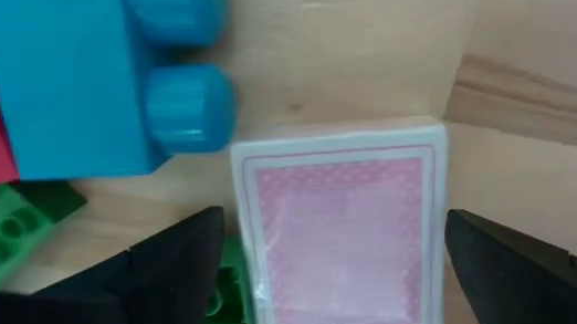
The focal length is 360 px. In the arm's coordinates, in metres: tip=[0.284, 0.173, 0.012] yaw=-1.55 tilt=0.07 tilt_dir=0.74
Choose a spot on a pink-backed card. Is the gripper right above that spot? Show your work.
Pink-backed card: pixel (363, 284)
Going straight down, the gripper lands at: (337, 218)
Error right in the picture ≈ 0.009 m
Error up in the picture ≈ -0.024 m
Picture right, in the arm's axes = (cos(yaw), sin(yaw)) = (cos(-1.55), sin(-1.55)) = (0.021, -1.000)
Picture up, in the arm's axes = (-sin(yaw), cos(yaw)) = (1.000, 0.021)
Move = error right · picture right + error up · picture up = 0.009 · (0.021, -1.000) + (-0.024) · (1.000, 0.021) = (-0.024, -0.010) m
New position = tip + move = (0.284, 0.173) + (-0.024, -0.010) = (0.260, 0.163) m
Distance to move = √((-0.024)² + (-0.010)²) = 0.026 m
Lined up (within 0.02 m)? 0.026 ≥ 0.02, so no
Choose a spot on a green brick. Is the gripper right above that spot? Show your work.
Green brick: pixel (7, 215)
Going straight down, the gripper lands at: (337, 218)
Error right in the picture ≈ -0.104 m
Error up in the picture ≈ 0.000 m
Picture right, in the arm's axes = (cos(yaw), sin(yaw)) = (cos(-1.55), sin(-1.55)) = (0.021, -1.000)
Picture up, in the arm's axes = (-sin(yaw), cos(yaw)) = (1.000, 0.021)
Move = error right · picture right + error up · picture up = -0.104 · (0.021, -1.000) + 0.000 · (1.000, 0.021) = (-0.002, 0.104) m
New position = tip + move = (0.284, 0.173) + (-0.002, 0.104) = (0.282, 0.277) m
Distance to move = √((-0.002)² + 0.104²) = 0.104 m
Lined up (within 0.02 m)? 0.104 ≥ 0.02, so no
